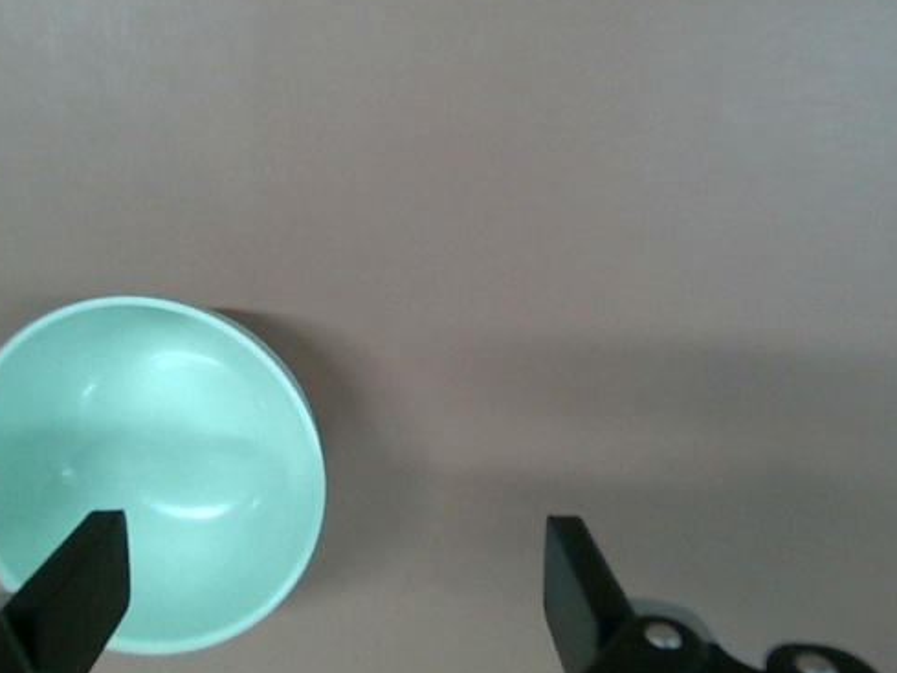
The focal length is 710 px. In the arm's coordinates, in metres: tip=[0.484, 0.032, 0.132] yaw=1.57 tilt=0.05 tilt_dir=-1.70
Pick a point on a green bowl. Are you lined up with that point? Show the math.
Green bowl: at (142, 406)
Going straight down, the gripper lands at: (376, 377)
Offset right in the image ≈ -0.102 m
Offset up in the image ≈ -0.013 m
Image right, in the arm's axes = (cos(yaw), sin(yaw)) = (cos(1.57), sin(1.57)) = (0.001, 1.000)
Image up, in the arm's axes = (-sin(yaw), cos(yaw)) = (-1.000, 0.001)
Move = offset right * image right + offset up * image up = -0.102 * (0.001, 1.000) + (-0.013) * (-1.000, 0.001) = (0.013, -0.102) m
Target = tip + move = (0.484, 0.032) + (0.013, -0.102) = (0.497, -0.070) m
Length of the move = sqrt(0.013^2 + (-0.102)^2) = 0.103 m
Lined up (within 0.02 m)? 0.103 >= 0.02, so no
